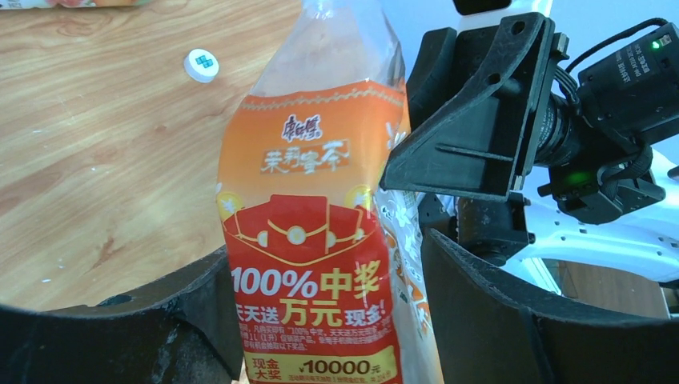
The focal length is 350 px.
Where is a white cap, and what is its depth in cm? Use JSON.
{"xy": [201, 64], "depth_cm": 33.2}
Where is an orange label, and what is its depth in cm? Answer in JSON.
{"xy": [300, 323], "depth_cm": 9.5}
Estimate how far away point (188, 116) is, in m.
0.32
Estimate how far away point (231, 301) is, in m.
0.10
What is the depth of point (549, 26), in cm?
17.7
